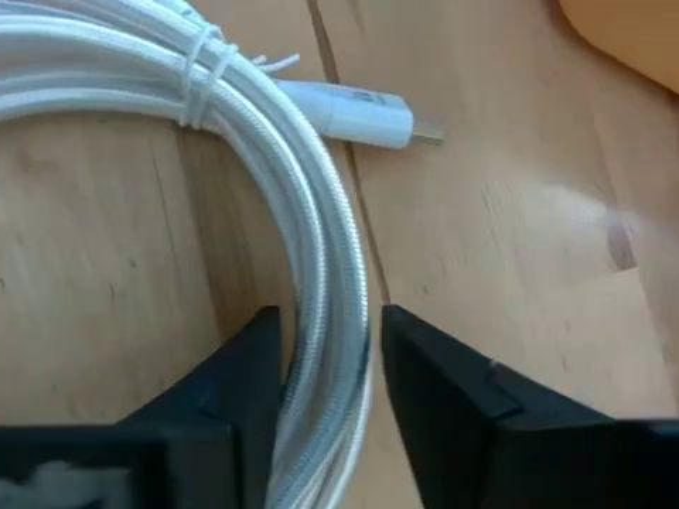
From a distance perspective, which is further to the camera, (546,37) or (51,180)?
(546,37)

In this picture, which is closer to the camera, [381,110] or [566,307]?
[381,110]

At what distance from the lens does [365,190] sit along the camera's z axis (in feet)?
0.417

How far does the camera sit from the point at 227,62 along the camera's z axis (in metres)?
0.100

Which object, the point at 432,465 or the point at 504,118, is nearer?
the point at 432,465

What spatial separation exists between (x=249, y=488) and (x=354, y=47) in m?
0.115

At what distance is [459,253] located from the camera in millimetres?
134

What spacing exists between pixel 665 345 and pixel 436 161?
0.095m

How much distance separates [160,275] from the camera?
0.351ft

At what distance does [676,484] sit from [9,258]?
11.8 centimetres

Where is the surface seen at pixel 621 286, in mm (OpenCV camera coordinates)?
(88, 10, 151)

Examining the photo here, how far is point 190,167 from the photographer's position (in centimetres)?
11.2

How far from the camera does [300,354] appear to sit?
0.341 feet

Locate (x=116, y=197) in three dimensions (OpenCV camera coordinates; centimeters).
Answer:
(-5.4, -1.4, 10.6)

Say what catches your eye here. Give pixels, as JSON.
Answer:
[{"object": "white braided cable", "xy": [270, 184]}]

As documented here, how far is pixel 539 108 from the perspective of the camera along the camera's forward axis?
15.0 centimetres

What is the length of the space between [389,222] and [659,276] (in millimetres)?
95

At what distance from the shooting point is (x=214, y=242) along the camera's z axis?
0.368ft
